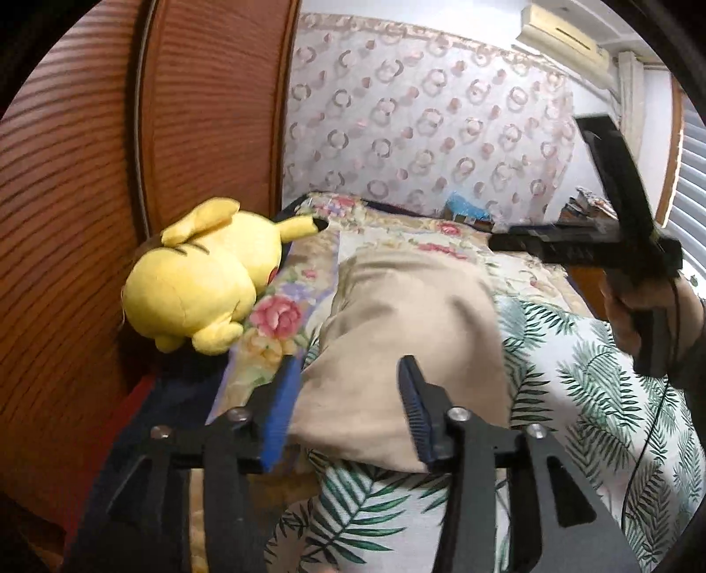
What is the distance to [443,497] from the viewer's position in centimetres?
12.9

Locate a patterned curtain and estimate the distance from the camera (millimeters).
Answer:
(424, 128), 1610 millimeters

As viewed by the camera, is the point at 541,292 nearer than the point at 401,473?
No

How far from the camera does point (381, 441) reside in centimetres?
14.5

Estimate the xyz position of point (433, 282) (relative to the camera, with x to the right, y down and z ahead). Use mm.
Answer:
(83, -10, 265)

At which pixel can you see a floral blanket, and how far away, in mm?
(283, 318), 549 mm

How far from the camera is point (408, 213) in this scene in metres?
1.332

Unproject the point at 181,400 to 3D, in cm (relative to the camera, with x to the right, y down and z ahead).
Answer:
(-29.6, 18.8, 38.0)

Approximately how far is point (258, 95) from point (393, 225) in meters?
0.806

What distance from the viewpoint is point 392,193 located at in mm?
1916

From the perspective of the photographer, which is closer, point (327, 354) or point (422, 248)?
point (327, 354)

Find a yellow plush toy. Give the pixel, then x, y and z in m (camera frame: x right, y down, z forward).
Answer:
[208, 278], at (-0.227, -0.024, 0.390)

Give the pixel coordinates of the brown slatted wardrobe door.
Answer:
[88,176]

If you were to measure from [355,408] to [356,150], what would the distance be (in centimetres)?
194.7

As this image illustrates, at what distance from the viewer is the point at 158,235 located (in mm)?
406

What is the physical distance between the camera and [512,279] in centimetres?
96.8

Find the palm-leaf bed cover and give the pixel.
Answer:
(609, 397)

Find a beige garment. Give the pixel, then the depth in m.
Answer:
[411,326], 0.211 m

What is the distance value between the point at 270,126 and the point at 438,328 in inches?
40.19

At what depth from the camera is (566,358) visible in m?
0.239

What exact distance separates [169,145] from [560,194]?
249.1cm

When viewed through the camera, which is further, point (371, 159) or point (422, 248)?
point (371, 159)

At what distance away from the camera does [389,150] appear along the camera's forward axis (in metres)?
1.738
